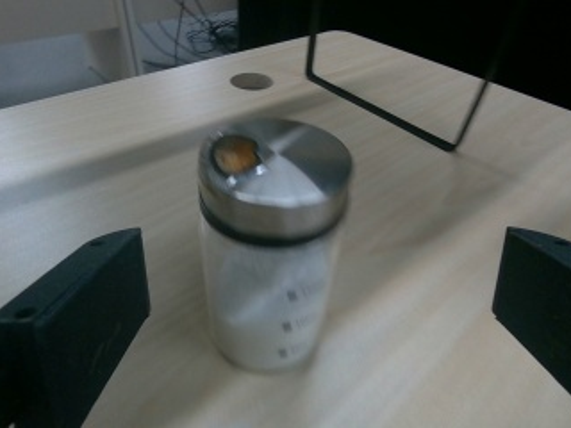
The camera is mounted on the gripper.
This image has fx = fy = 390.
Depth of the spot at (509, 91) from the viewer, in mm?
498 mm
Which is the more distant of the spot at (536, 277) and the spot at (33, 68)?
the spot at (33, 68)
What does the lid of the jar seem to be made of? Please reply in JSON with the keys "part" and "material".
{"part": "lid", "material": "metal"}
What distance separates the point at (250, 81) from the camera, in mm?
468 mm
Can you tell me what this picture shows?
A clear shaker-like jar with a shiny metal lid and white contents stands on a pale wood-look table between two dark gripper fingers.
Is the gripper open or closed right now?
The gripper is open.
